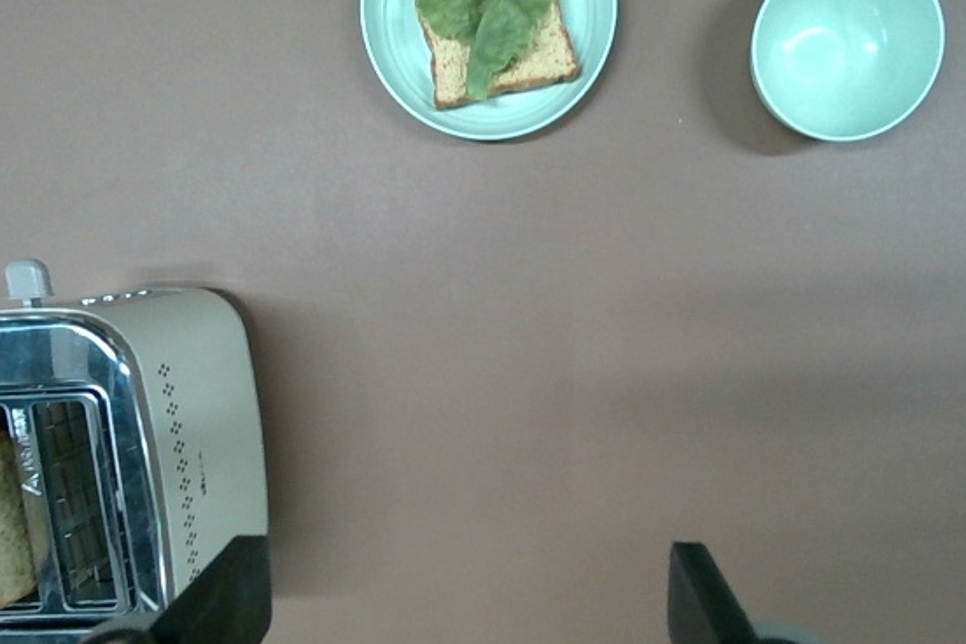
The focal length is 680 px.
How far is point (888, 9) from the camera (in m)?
0.501
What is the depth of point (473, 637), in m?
0.620
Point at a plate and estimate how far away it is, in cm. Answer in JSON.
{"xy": [587, 9], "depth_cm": 52.9}
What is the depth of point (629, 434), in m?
0.586
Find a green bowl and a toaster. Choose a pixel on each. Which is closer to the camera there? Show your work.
Green bowl: pixel (849, 41), depth ≈ 52.1 cm
Toaster: pixel (125, 455), depth ≈ 42.4 cm
Compare the depths: 42.4 < 52.1
Closer: toaster
